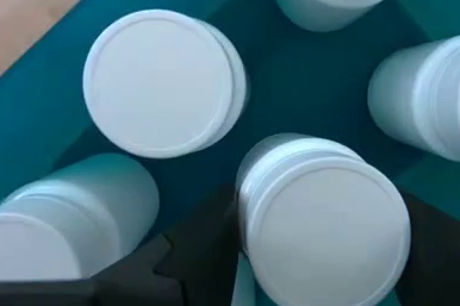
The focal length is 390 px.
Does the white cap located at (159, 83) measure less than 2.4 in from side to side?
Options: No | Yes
Yes

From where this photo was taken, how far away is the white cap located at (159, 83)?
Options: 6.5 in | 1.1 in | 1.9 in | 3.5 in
3.5 in

